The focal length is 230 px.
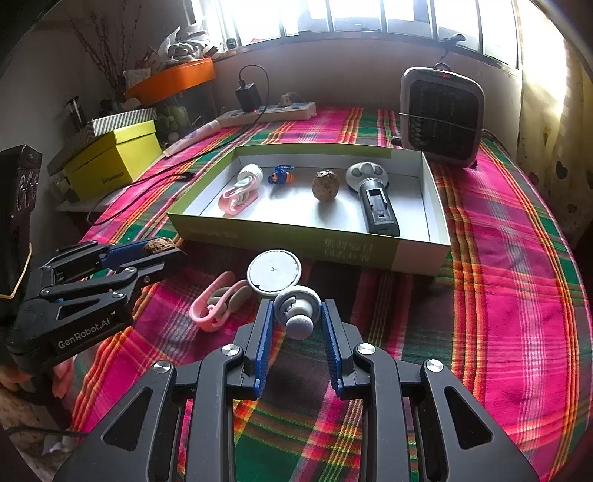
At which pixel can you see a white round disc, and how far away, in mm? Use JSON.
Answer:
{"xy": [274, 270], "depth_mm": 140}

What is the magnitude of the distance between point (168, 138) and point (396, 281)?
26.43 inches

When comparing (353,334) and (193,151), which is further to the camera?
(193,151)

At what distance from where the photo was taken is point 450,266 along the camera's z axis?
153 mm

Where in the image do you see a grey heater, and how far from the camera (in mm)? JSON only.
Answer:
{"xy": [441, 115], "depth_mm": 206}

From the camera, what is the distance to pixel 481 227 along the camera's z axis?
0.17m

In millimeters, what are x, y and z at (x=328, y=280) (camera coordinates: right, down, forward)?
(25, 24, 164)

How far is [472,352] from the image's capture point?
0.346ft

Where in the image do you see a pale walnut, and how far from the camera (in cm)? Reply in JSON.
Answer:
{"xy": [325, 185], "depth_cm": 20.7}

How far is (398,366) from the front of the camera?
6.9cm

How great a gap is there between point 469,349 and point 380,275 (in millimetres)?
88

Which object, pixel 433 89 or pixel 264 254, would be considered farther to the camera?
pixel 433 89

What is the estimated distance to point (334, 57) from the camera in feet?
1.42

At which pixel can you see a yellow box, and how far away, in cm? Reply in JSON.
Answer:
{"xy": [115, 159], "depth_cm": 34.7}

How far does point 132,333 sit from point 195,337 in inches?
2.71

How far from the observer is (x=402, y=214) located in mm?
199

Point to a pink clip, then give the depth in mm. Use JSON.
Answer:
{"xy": [218, 306], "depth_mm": 145}

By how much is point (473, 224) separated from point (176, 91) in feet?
2.21

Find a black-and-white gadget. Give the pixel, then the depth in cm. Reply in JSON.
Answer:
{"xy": [374, 200], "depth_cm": 18.5}

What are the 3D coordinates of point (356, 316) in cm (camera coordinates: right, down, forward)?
(4.1, 4.5, 14.3)

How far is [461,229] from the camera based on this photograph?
17.6cm

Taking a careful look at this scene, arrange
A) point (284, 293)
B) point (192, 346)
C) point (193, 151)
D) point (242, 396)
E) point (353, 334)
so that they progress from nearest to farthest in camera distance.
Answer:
point (242, 396)
point (353, 334)
point (284, 293)
point (192, 346)
point (193, 151)

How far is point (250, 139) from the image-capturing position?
0.39 m
